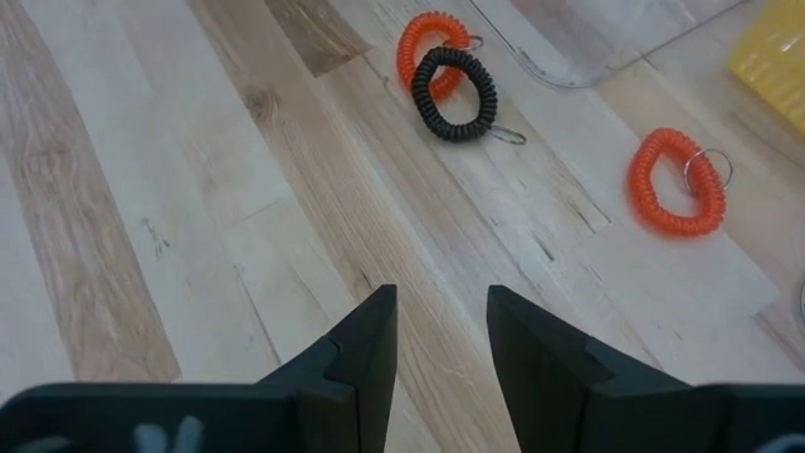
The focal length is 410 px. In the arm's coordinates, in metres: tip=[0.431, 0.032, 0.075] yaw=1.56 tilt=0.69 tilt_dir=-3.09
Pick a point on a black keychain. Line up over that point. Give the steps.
Black keychain: pixel (455, 93)
Spot straight below the gripper: (435, 327)
Gap right in the image ≈ 0.016 m
Gap up in the image ≈ 0.131 m
Image right, in the arm's axes = (cos(yaw), sin(yaw)) = (cos(1.56), sin(1.56)) = (0.011, 1.000)
Image up, in the arm's axes = (-sin(yaw), cos(yaw)) = (-1.000, 0.011)
Move = gap right * image right + gap up * image up = 0.016 * (0.011, 1.000) + 0.131 * (-1.000, 0.011) = (-0.131, 0.017) m
Target = tip + move = (0.431, 0.032) + (-0.131, 0.017) = (0.300, 0.049) m
Distance to move = sqrt((-0.131)^2 + 0.017^2) = 0.132 m
Lined up before moving (within 0.02 m)? 0.132 >= 0.02, so no
